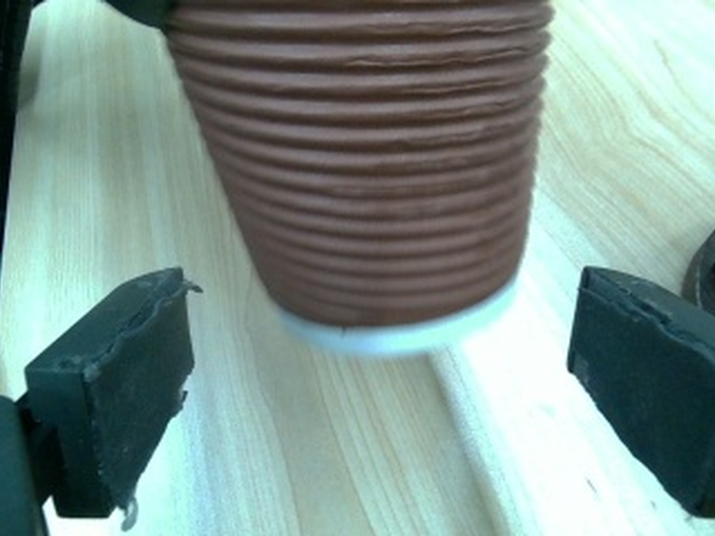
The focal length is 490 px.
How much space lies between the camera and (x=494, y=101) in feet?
0.255

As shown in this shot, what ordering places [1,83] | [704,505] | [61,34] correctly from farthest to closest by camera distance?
[61,34] > [1,83] > [704,505]

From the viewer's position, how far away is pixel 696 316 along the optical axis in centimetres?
7.6

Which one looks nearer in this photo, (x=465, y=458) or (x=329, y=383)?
(x=465, y=458)

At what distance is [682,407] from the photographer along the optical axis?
7.0 cm

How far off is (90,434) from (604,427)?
0.155 metres

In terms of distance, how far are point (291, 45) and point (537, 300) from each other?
0.147m

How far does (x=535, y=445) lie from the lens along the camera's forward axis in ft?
0.529

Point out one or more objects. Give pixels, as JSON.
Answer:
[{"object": "cup", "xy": [372, 168]}]

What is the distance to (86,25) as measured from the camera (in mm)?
347

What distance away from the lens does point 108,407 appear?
65 mm

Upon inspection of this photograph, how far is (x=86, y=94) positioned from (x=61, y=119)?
0.076 feet

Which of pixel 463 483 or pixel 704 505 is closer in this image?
pixel 704 505

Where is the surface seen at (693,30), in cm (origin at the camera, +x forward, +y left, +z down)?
(25.2, -17.1, -12.1)

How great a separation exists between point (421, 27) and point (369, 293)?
0.055 m

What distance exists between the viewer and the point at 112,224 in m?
0.240

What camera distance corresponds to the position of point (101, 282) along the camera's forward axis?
22.3cm

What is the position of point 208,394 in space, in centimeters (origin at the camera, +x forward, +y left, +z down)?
(18.6, 5.8, 4.9)
